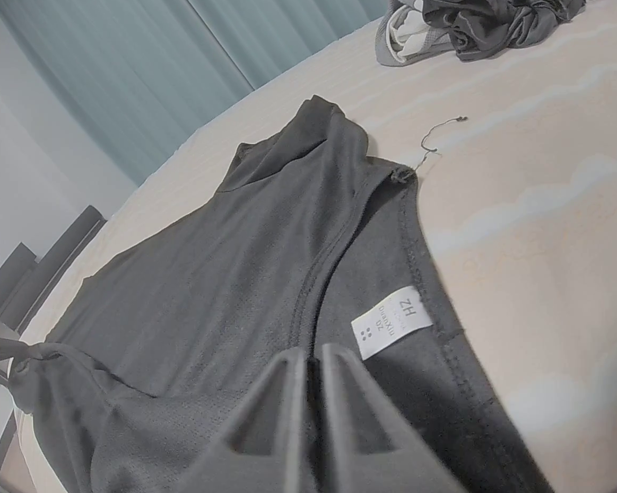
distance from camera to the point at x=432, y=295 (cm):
10.5
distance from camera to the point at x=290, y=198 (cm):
21.4
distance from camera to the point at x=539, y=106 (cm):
12.6
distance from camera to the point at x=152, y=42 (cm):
129.7
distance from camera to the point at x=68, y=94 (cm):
158.5
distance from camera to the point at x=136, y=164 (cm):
211.8
